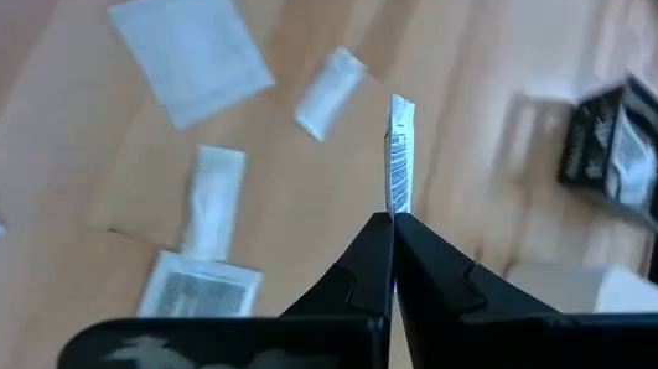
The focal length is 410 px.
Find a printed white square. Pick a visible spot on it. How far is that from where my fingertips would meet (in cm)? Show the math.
Where the fingertips would meet: at (402, 235), depth ~ 10.9 cm
Printed white square: at (181, 26), depth ~ 21.0 cm
Ahead = object depth - fingertip depth = 21.0 - 10.9 = 10.1 cm
Right of the fingertips ~ -10.5 cm
Down from the fingertips ~ -9.2 cm
Distance = sqrt(ahead**2 + right**2 + down**2) = sqrt(10.1**2 + (-10.5)**2 + (-9.2)**2) = 17.2 cm
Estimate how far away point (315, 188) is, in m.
0.249
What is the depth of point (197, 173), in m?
0.213
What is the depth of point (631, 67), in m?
0.444
